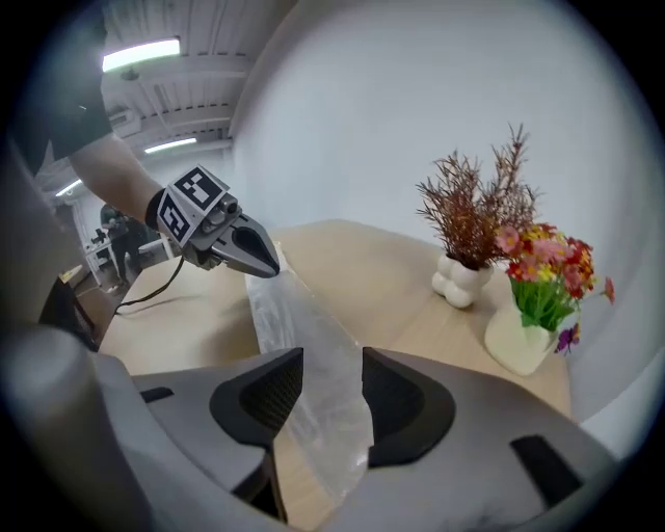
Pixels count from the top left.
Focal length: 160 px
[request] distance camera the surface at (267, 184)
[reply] Around 69.1 inches.
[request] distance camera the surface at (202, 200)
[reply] Around 6.1 inches.
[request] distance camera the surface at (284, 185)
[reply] Around 56.5 inches.
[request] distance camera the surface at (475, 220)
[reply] Around 7.1 inches.
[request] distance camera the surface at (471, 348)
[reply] Around 6.9 inches.
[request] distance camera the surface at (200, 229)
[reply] Around 6.7 inches.
